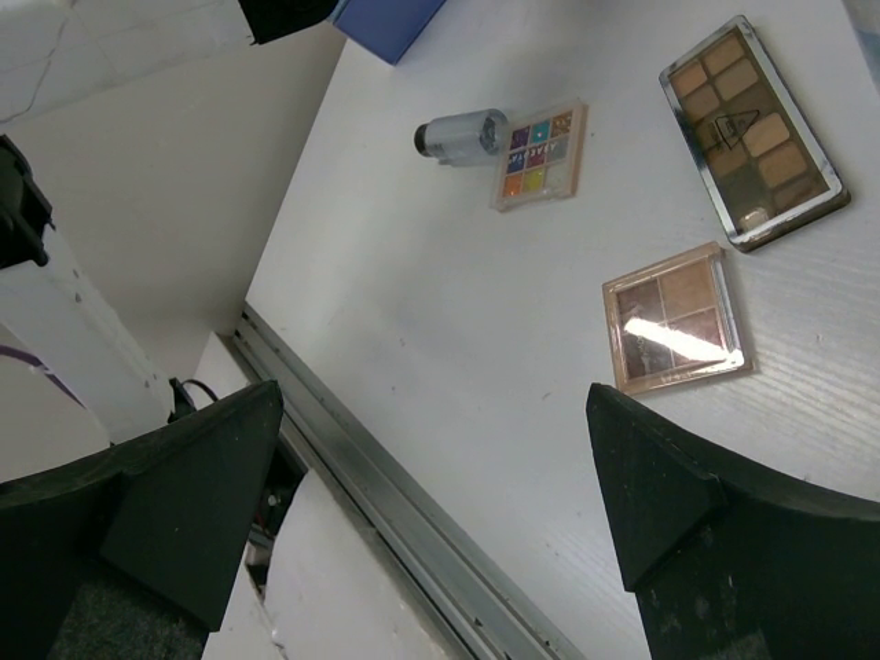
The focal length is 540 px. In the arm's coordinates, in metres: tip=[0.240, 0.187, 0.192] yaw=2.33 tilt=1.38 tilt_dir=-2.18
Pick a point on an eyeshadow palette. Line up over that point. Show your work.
Eyeshadow palette: pixel (751, 132)
Spot straight below the gripper: (707, 468)
Error right in the picture ~ 0.059 m
Error up in the picture ~ 0.161 m
Picture right, in the arm's axes = (cos(yaw), sin(yaw)) = (cos(2.33), sin(2.33)) = (-0.688, 0.725)
Picture up, in the arm's axes = (-sin(yaw), cos(yaw)) = (-0.725, -0.688)
Move = error right * picture right + error up * picture up = 0.059 * (-0.688, 0.725) + 0.161 * (-0.725, -0.688) = (-0.157, -0.068) m
Target = tip + move = (0.240, 0.187) + (-0.157, -0.068) = (0.083, 0.119) m
Length of the move = sqrt((-0.157)**2 + (-0.068)**2) = 0.171 m
Lined up already (within 0.02 m)? 0.171 >= 0.02, so no
